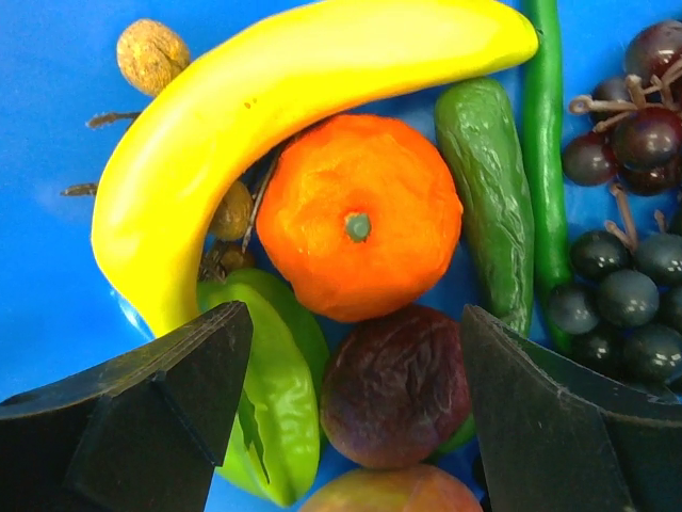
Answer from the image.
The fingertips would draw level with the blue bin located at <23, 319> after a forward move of 0.9cm.
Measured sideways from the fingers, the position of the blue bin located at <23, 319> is 12.4cm to the left.
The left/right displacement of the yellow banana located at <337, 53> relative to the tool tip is 0.4cm to the left.
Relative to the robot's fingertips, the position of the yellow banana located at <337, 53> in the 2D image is higher.
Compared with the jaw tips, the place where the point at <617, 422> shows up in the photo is lower.
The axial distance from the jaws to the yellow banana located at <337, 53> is 4.2cm.
